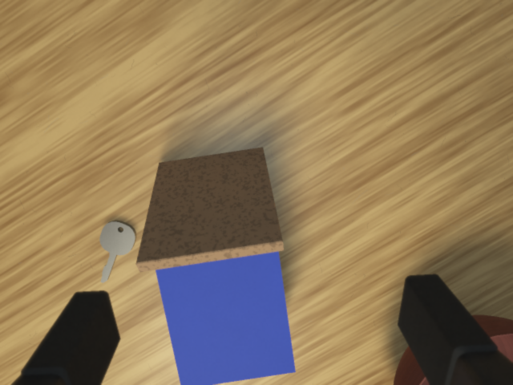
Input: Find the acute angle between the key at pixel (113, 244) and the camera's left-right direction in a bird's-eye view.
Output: 67°
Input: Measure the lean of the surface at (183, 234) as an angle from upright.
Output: 28°
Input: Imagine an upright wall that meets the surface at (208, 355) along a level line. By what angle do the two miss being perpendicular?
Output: 0°
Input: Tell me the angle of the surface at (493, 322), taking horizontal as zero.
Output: 80°
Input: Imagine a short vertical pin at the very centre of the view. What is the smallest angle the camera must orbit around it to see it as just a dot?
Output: 11°
